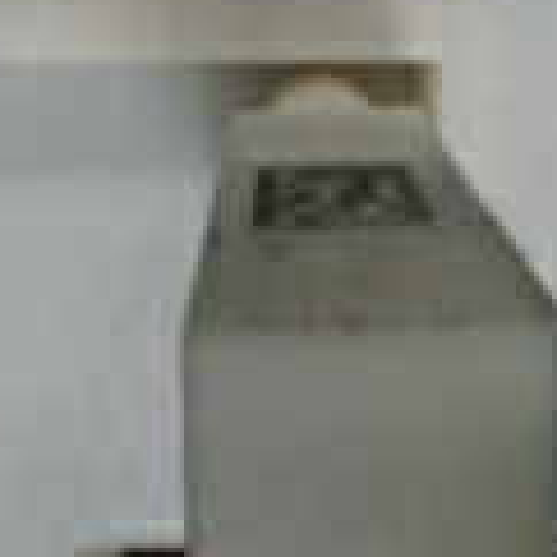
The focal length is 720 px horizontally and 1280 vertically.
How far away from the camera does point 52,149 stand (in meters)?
0.15

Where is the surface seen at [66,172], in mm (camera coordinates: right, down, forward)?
(-42, -12, 146)

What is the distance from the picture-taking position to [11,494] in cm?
15.6

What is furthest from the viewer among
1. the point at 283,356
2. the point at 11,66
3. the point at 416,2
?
the point at 11,66

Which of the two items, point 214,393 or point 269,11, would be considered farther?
point 269,11

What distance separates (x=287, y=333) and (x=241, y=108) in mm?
89

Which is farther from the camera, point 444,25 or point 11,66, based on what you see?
point 11,66

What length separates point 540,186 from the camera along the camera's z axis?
0.12m

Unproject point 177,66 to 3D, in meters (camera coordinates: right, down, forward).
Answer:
(-0.020, -0.024, 0.143)

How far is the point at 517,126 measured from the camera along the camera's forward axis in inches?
4.67

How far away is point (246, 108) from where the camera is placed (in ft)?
0.47

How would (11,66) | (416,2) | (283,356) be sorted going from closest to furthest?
(283,356)
(416,2)
(11,66)

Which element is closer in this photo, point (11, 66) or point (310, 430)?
point (310, 430)

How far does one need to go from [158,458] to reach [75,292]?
2.6 centimetres

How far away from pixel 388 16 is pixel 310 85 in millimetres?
17

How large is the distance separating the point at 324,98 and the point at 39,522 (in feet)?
0.27

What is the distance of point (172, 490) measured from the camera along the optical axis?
0.15 meters

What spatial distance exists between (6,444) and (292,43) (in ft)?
0.26

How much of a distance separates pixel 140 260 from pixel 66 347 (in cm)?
1.9

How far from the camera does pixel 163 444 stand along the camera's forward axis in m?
0.15

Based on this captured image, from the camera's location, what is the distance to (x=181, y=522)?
157mm

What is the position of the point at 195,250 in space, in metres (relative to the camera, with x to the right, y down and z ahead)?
(-0.017, -0.003, 0.148)

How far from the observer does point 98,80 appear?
144mm
